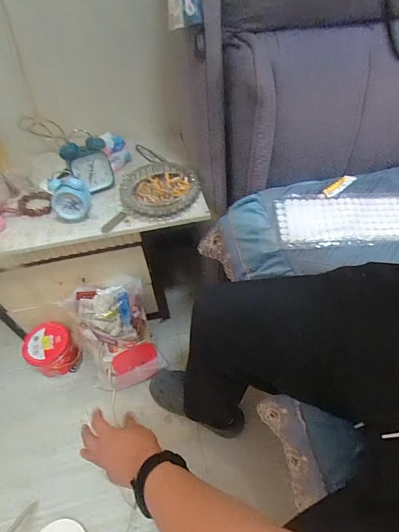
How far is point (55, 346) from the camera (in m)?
0.891
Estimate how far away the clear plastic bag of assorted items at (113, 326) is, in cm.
90.2
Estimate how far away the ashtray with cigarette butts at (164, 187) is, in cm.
74.7
